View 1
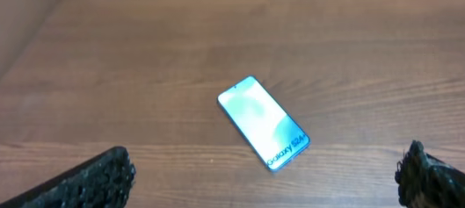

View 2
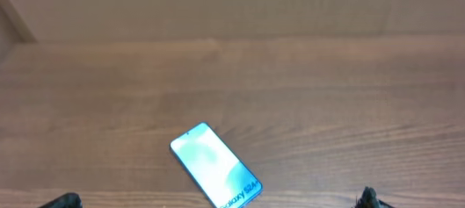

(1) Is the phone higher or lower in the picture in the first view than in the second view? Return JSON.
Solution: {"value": "higher"}
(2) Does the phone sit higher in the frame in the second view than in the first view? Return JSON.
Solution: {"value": "no"}
